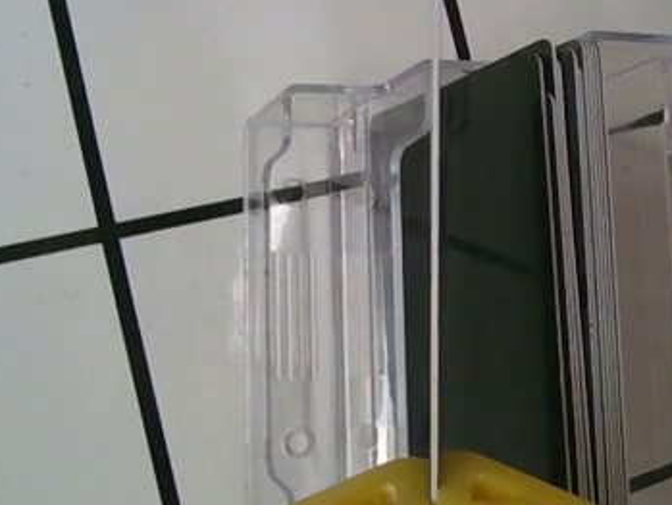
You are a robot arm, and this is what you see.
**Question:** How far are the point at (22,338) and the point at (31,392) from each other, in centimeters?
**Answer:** approximately 1.2 centimeters

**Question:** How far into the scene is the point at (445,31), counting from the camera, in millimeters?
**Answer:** approximately 206 millimeters

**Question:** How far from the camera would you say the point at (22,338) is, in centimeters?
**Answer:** approximately 17.9 centimeters

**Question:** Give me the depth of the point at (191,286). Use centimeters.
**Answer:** approximately 18.7 centimeters

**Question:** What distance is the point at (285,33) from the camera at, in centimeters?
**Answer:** approximately 19.7 centimeters

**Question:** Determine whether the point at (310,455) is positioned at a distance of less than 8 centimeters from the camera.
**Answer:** no

